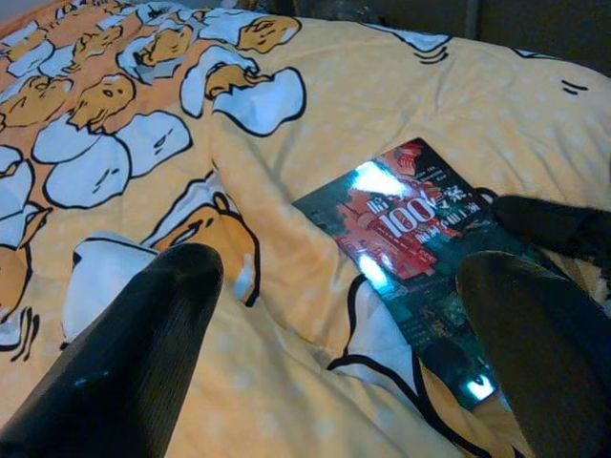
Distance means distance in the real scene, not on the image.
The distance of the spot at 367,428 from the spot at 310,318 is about 8.4 centimeters.
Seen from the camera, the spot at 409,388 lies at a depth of 22.5 centimeters.
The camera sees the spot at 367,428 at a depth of 20.4 centimeters.
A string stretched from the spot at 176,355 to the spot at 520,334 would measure 6.8 centimeters.
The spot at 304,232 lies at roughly 29.6 centimeters from the camera.
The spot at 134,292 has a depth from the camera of 7.2 centimeters.
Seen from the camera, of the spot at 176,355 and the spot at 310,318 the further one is the spot at 310,318.
